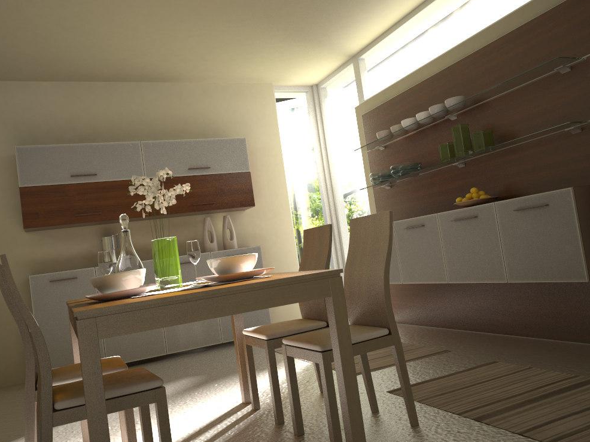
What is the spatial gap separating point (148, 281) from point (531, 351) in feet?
11.7

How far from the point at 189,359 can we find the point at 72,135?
8.58 ft

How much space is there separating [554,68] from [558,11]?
389mm

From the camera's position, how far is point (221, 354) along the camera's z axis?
5.16 metres

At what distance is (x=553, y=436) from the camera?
213 cm

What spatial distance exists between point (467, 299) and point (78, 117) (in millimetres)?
4277

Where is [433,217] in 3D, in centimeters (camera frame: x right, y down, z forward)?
(113, -3, 432)

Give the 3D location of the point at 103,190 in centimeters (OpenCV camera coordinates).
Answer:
(-190, -30, 527)

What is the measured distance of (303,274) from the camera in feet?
6.92

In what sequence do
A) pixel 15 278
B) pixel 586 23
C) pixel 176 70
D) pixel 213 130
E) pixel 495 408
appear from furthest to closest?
pixel 213 130 → pixel 176 70 → pixel 15 278 → pixel 586 23 → pixel 495 408

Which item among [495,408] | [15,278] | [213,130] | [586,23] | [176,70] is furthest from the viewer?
[213,130]

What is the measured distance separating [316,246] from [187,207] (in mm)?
2730

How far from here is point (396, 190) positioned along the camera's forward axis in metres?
5.32

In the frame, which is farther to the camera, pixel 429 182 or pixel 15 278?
pixel 15 278

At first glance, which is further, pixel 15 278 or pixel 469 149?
pixel 15 278

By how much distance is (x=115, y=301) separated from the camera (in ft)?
6.80

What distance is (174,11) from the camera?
14.4ft

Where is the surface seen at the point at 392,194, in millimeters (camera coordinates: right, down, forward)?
(987, -273, 5388)

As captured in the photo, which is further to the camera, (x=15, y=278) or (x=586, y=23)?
(x=15, y=278)

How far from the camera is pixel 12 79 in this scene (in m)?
5.31

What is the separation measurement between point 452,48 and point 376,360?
2736mm

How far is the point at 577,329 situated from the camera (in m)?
3.62

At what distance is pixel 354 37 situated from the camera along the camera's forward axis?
5.49 m
